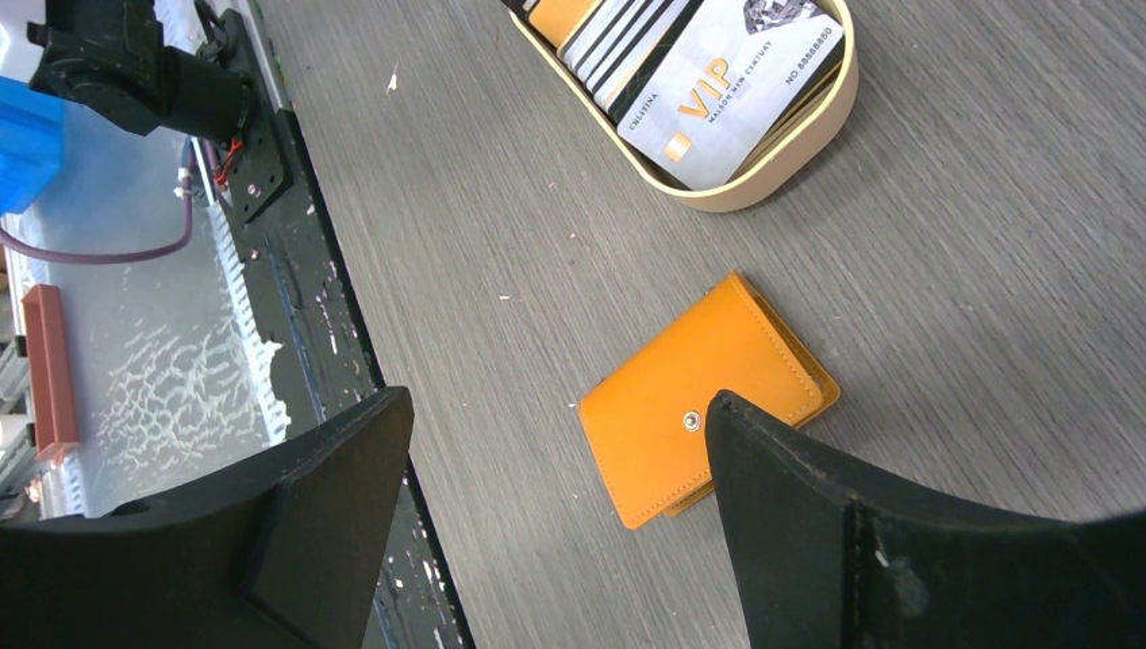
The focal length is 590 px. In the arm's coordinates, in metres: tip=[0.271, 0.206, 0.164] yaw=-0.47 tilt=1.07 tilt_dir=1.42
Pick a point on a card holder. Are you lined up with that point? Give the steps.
Card holder: pixel (730, 348)
Where the gripper would land if lowered vertically: (716, 400)
Offset right in the image ≈ 0.015 m
Offset up in the image ≈ 0.023 m
Image right, in the arm's axes = (cos(yaw), sin(yaw)) = (cos(-0.47), sin(-0.47)) = (0.892, -0.453)
Image up, in the arm's axes = (-sin(yaw), cos(yaw)) = (0.453, 0.892)
Move = offset right × image right + offset up × image up = 0.015 × (0.892, -0.453) + 0.023 × (0.453, 0.892) = (0.024, 0.014) m
Goal = tip + move = (0.271, 0.206) + (0.024, 0.014) = (0.295, 0.220) m
Distance to move = √(0.024² + 0.014²) = 0.028 m
Lined up (within 0.02 m)? 0.028 ≥ 0.02, so no
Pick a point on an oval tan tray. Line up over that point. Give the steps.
Oval tan tray: pixel (810, 131)
Where the gripper would land if lowered vertically: (716, 400)
Offset right in the image ≈ 0.052 m
Offset up in the image ≈ 0.107 m
Image right, in the arm's axes = (cos(yaw), sin(yaw)) = (cos(-0.47), sin(-0.47)) = (0.892, -0.453)
Image up, in the arm's axes = (-sin(yaw), cos(yaw)) = (0.453, 0.892)
Move = offset right × image right + offset up × image up = 0.052 × (0.892, -0.453) + 0.107 × (0.453, 0.892) = (0.095, 0.072) m
Goal = tip + move = (0.271, 0.206) + (0.095, 0.072) = (0.366, 0.278) m
Distance to move = √(0.095² + 0.072²) = 0.119 m
Already lined up (within 0.02 m)? 0.119 ≥ 0.02, so no
